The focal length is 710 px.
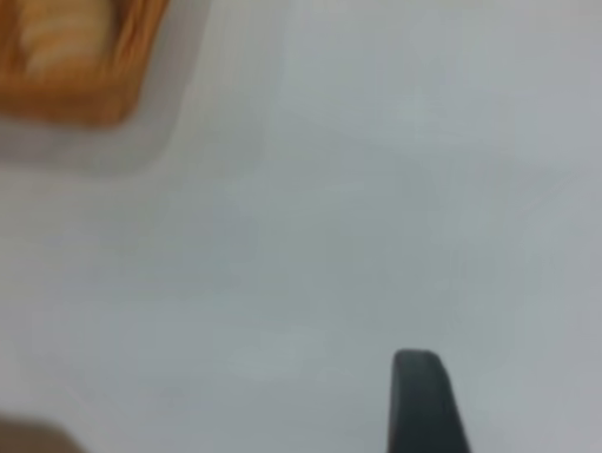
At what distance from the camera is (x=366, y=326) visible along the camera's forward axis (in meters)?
0.43

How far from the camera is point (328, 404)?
414 millimetres

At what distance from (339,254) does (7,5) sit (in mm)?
305

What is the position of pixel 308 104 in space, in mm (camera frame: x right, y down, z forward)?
(5, -85, 501)

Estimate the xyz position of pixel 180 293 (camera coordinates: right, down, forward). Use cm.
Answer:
(-7.4, 4.1, 43.9)

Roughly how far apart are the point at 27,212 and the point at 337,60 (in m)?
0.24

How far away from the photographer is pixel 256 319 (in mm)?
434

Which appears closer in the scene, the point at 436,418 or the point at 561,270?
the point at 436,418

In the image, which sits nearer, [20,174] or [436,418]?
[436,418]

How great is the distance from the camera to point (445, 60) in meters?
0.52

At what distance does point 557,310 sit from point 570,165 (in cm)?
10.5

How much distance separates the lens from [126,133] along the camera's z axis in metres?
0.49

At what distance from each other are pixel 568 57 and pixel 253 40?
227mm

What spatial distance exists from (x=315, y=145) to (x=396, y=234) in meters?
0.08

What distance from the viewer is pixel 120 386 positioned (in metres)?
0.41

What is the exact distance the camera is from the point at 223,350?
425 millimetres

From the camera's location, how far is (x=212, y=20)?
52.9 centimetres

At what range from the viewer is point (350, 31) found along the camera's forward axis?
529 mm

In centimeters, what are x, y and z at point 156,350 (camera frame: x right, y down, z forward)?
(-8.6, 7.4, 42.3)

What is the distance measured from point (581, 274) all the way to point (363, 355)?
14.7 cm
